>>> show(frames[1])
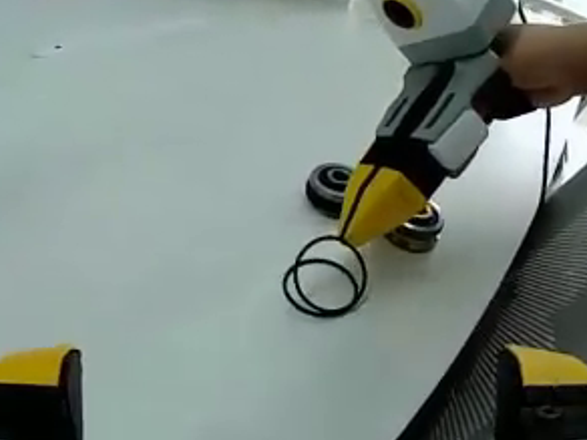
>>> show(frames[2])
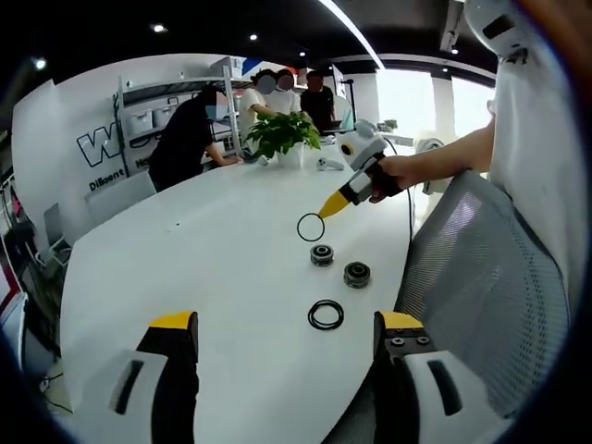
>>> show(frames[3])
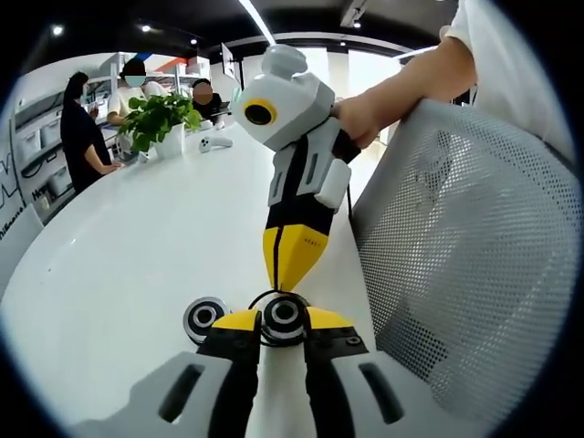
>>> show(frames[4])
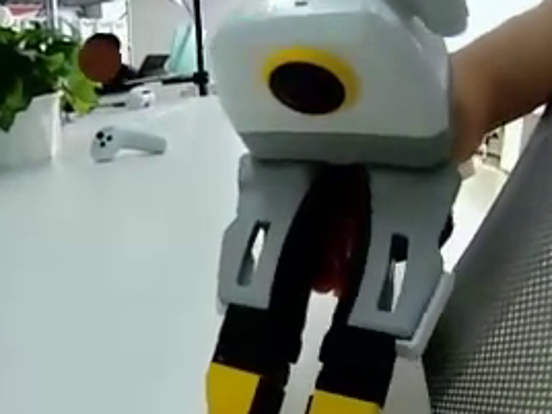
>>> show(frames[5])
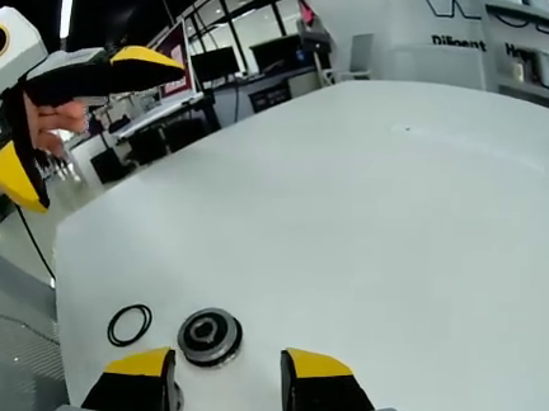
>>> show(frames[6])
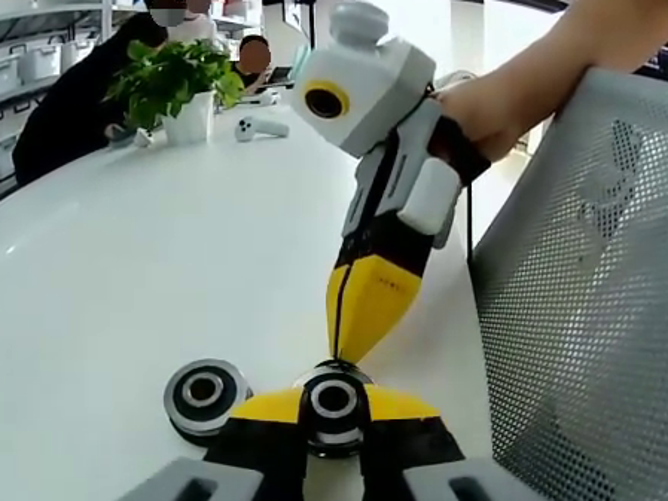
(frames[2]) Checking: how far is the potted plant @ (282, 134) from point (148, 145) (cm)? About 230.0 centimeters.
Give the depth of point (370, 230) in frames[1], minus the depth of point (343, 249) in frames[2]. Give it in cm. -13.1 centimeters.
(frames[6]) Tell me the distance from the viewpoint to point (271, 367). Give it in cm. About 15.9 centimeters.
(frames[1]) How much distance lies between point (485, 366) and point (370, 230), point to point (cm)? About 10.8 centimeters.
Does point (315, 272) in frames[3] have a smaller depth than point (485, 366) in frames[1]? Yes.
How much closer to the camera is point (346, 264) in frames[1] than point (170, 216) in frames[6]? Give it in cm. 7.0 centimeters.
